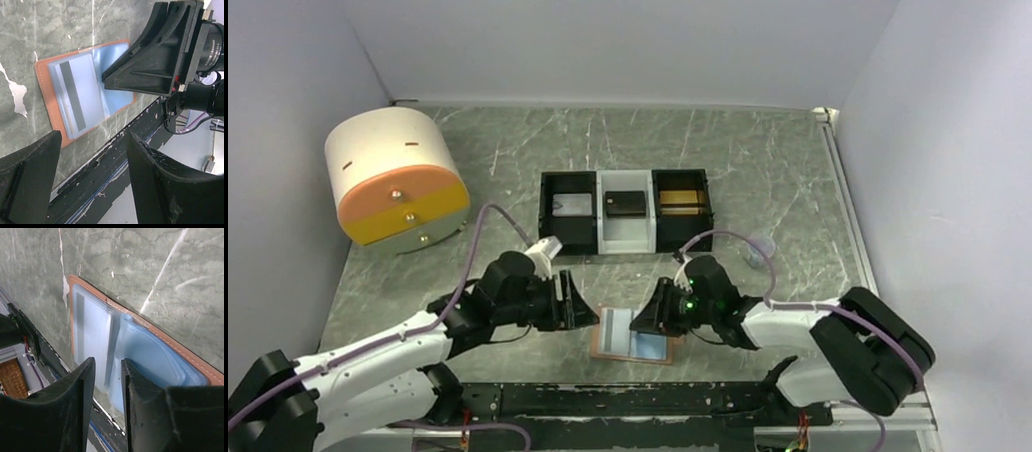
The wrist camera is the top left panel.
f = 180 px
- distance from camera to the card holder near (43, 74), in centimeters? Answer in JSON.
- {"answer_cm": 19.0}
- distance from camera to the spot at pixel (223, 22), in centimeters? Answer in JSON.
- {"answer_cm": 58.3}
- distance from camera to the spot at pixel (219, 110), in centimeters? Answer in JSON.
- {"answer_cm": 38.8}
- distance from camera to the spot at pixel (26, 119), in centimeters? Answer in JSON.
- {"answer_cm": 18.6}
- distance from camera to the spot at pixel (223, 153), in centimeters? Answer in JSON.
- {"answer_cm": 100.5}
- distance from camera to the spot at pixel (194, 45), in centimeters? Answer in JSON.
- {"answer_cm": 19.8}
